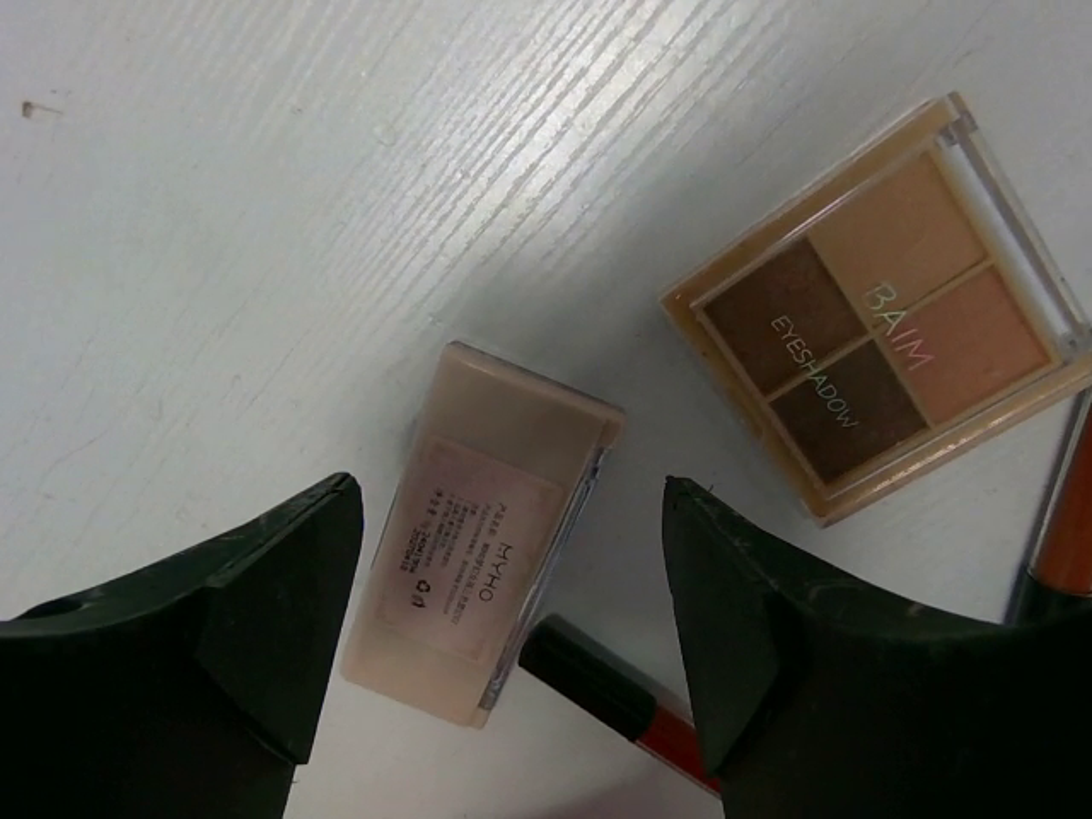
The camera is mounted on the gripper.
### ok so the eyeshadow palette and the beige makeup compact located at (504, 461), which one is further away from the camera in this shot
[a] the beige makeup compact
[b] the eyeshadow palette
a

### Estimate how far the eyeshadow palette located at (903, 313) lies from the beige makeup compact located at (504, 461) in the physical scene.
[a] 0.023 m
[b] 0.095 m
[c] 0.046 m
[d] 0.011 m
b

